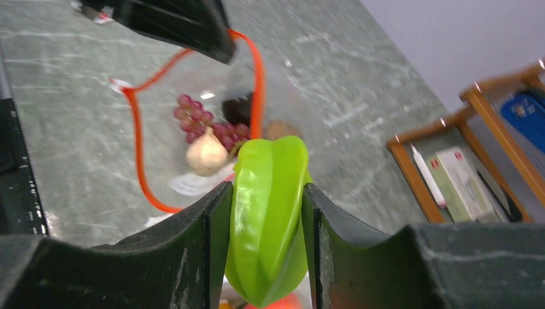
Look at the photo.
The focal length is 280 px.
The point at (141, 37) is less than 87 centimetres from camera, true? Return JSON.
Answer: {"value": true}
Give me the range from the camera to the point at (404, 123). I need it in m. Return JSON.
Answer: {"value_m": 0.535}
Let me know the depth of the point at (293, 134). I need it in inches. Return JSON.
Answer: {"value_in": 18.6}
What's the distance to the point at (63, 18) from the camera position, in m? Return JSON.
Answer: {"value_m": 0.477}
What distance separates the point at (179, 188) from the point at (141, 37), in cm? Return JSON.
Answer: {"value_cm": 29.3}
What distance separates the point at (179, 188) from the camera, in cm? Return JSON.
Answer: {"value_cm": 39.9}
